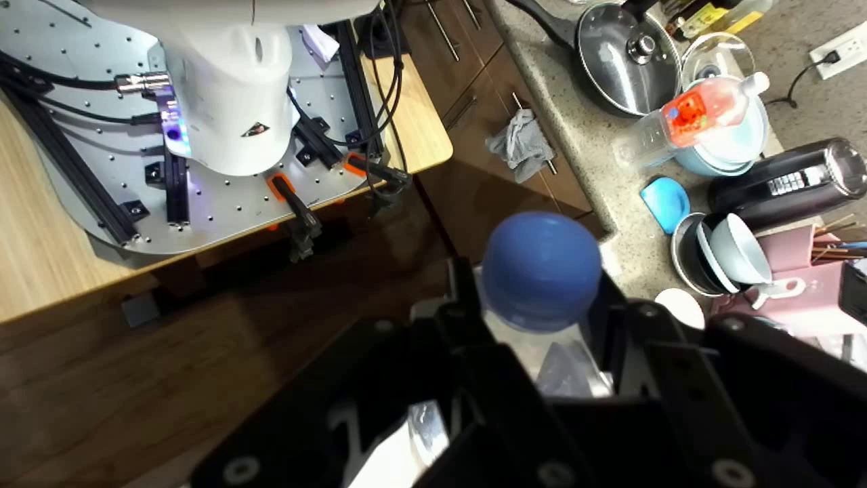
Q: How wide does the hand have to open to take the blue cap near (543, 259)?
A: ~3.3 centimetres.
Q: depth from camera for the blue cap near (543, 259)
A: ~13.7 centimetres.
